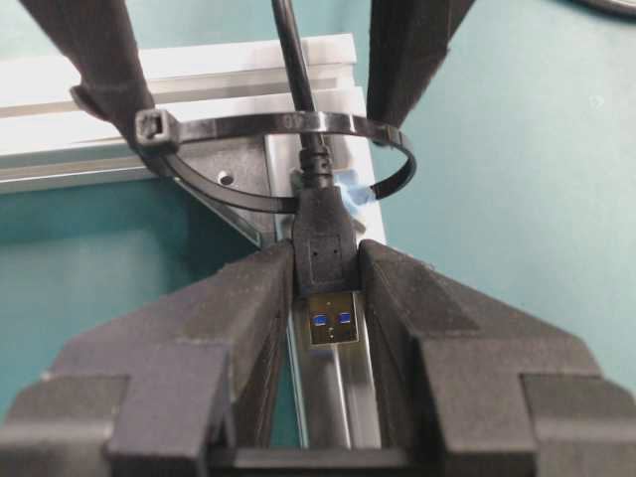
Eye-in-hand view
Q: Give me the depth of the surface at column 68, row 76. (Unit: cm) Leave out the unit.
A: 18.2
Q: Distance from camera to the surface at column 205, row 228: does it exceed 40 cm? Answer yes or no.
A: no
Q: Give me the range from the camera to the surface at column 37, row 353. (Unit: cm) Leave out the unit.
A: 18.7
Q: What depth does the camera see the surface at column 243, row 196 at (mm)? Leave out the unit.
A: 159
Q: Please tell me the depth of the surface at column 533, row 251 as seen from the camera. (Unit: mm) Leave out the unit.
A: 209
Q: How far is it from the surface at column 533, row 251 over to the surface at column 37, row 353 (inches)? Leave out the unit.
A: 6.3
